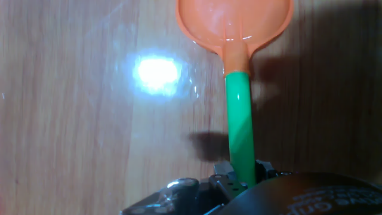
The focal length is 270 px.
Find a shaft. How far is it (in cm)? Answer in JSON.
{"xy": [239, 121], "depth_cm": 17.9}
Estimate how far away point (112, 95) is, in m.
0.278
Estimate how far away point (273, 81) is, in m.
0.269
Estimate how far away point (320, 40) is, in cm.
26.2
